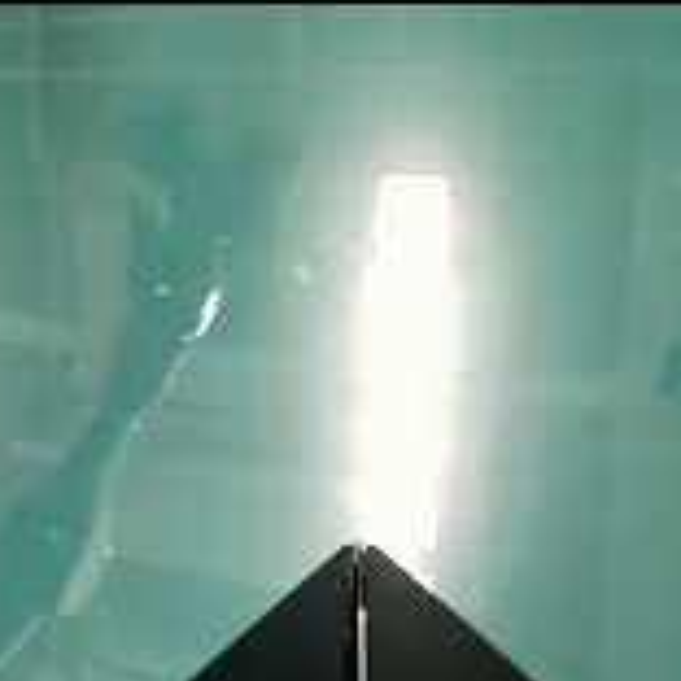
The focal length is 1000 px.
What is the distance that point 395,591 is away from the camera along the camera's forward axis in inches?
5.74

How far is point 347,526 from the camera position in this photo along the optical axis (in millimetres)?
418

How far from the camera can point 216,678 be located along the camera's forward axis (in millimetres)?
115

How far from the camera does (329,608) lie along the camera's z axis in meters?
0.137

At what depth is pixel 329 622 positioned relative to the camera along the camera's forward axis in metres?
0.132

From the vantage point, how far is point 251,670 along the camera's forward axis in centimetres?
11.6
